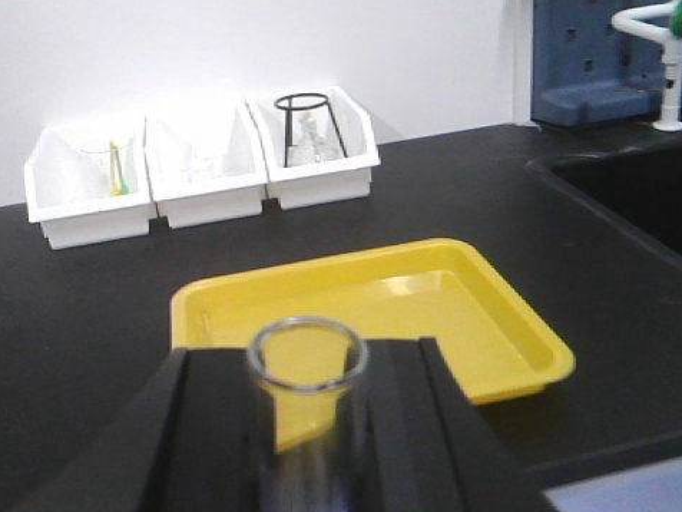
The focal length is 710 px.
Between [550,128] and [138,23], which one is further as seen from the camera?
[550,128]

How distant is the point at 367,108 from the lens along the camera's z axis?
3.836 ft

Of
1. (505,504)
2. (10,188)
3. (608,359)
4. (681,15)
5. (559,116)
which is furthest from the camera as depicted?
(559,116)

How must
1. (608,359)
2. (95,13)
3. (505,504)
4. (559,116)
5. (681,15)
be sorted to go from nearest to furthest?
(505,504) → (608,359) → (681,15) → (95,13) → (559,116)

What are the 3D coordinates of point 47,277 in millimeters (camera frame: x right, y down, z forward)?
(-360, 27, 857)

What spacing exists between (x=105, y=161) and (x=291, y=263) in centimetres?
39.4

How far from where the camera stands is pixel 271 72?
1.10 meters

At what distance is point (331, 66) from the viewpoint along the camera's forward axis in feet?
3.69

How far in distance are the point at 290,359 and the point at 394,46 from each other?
1.09m

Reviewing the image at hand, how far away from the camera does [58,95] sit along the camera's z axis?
1035 millimetres

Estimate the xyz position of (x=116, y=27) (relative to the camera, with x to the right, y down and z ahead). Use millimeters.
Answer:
(-331, -337, 1016)

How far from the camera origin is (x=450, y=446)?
95mm

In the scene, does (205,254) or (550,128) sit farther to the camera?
(550,128)

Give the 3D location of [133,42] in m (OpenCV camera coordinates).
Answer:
(-0.309, -0.320, 1.030)

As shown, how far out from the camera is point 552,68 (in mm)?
1189

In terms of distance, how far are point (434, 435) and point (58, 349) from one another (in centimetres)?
69.1

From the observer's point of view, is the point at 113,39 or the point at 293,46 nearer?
the point at 113,39

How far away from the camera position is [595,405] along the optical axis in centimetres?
59.5

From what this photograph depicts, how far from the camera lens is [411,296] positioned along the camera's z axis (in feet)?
2.50

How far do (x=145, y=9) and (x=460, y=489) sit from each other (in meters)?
1.05

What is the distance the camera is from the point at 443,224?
0.91 m

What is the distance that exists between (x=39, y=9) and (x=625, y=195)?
2.977ft

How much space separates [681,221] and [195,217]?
754 millimetres
